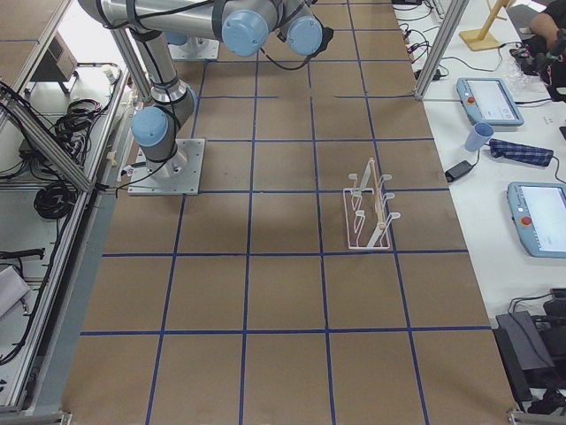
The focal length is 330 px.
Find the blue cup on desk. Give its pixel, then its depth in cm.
(482, 132), 130.9 cm
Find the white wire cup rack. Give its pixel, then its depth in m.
(367, 221), 1.115 m
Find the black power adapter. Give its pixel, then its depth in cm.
(454, 173), 128.2 cm
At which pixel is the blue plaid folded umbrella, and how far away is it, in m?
(499, 148), 1.329 m
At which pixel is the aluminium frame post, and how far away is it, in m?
(450, 24), 1.125 m
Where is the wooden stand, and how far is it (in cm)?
(480, 39), 171.0 cm
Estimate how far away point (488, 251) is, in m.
1.145
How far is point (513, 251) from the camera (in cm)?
114.5
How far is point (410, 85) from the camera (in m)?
1.436
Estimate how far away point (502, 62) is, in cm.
163.4
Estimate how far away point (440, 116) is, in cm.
146.2
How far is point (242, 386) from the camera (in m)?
0.878
